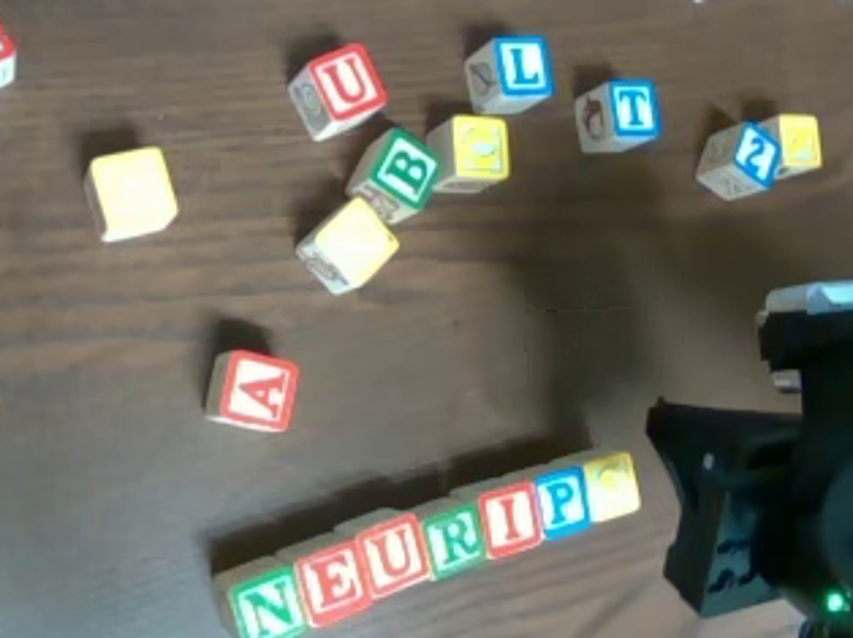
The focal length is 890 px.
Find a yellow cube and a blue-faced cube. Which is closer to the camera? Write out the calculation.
Yellow cube: at (129, 191), depth ~ 36.2 cm
Blue-faced cube: at (618, 115), depth ~ 46.0 cm
Depths: 36.2 < 46.0
Closer: yellow cube
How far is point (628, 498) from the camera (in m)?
0.446
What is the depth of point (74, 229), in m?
0.383
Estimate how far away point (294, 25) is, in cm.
42.9
